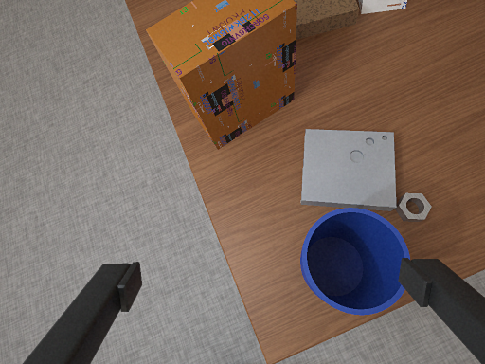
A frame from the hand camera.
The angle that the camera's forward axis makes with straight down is 19°.
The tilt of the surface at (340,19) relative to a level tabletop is 89°.
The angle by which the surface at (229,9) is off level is 0°.
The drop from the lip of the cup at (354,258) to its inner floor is 5 inches.
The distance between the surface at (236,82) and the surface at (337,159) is 6 inches.
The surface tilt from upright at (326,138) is 90°.
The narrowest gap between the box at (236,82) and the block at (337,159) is 2 inches.
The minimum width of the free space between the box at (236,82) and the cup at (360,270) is 7 inches.
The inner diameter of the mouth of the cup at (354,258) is 3 inches.
